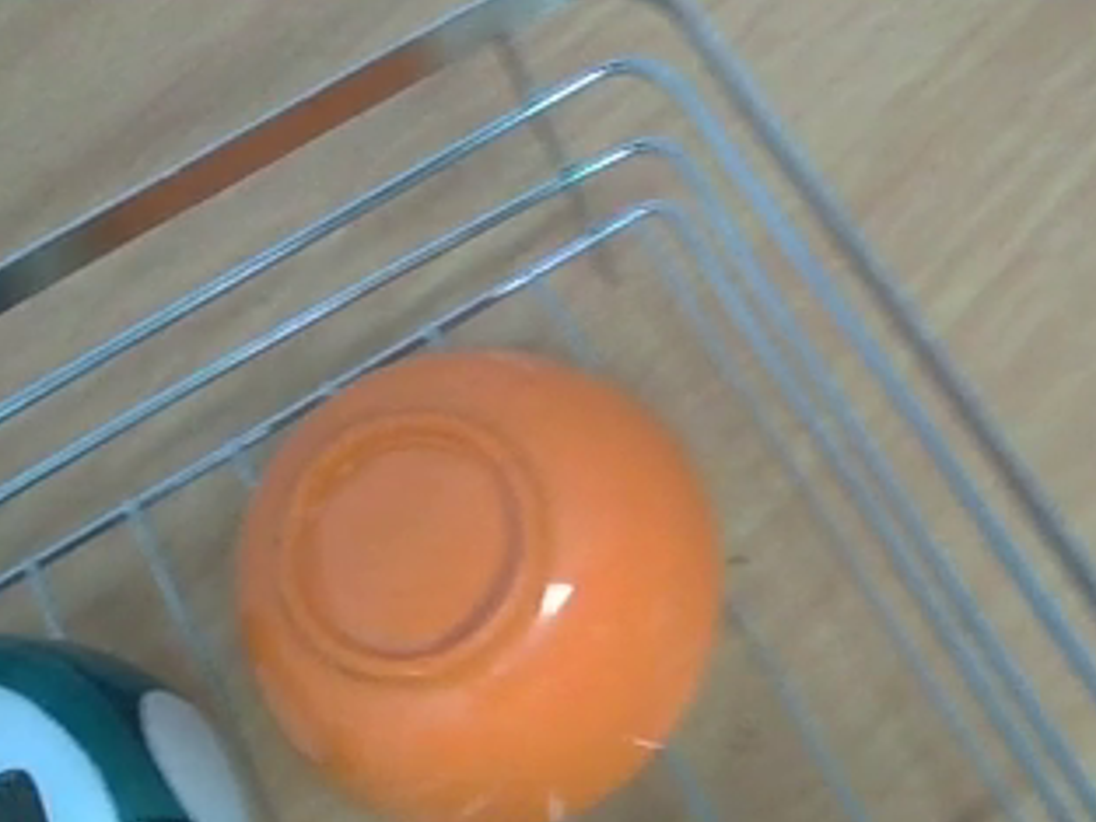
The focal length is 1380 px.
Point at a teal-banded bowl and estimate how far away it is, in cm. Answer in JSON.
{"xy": [131, 778], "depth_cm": 28.5}
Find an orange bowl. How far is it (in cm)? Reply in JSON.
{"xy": [481, 571], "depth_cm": 27.8}
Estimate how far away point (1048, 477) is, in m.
0.35
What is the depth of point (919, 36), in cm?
39.4
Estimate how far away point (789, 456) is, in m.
0.36
